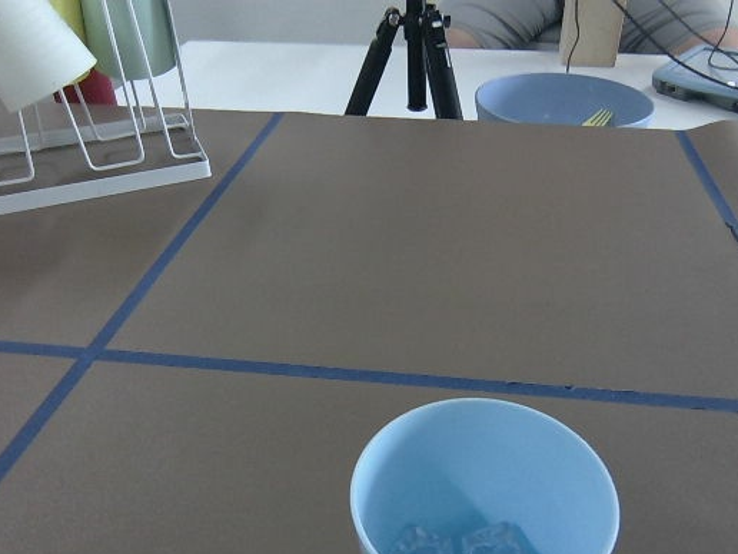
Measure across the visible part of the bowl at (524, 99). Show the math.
Actual span ≈ 19.7 cm
Edge pixels: (475, 95), (651, 102)
Span in the image = sqrt((651 - 475)^2 + (102 - 95)^2) = 176 px
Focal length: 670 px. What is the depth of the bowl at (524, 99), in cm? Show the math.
Distance from the camera = focal length * actual span / span in the image = 670 * 19.7 / 176 = 75.0 cm
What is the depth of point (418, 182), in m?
0.556
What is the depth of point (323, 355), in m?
0.375
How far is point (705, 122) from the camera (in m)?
0.956
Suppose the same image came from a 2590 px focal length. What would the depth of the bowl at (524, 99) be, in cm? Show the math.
Distance from the camera = focal length * actual span / span in the image = 2590 * 19.7 / 176 = 289.9 cm
